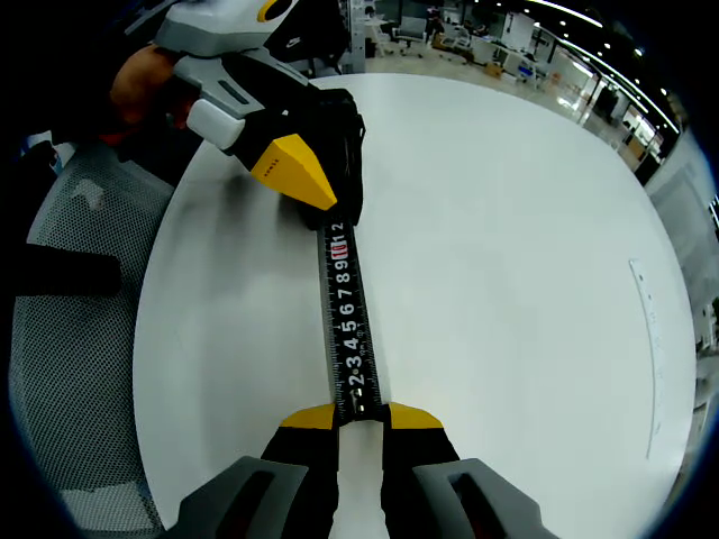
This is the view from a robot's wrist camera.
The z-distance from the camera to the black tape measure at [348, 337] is 12.0 centimeters.
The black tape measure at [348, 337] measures 2.3 centimeters across.
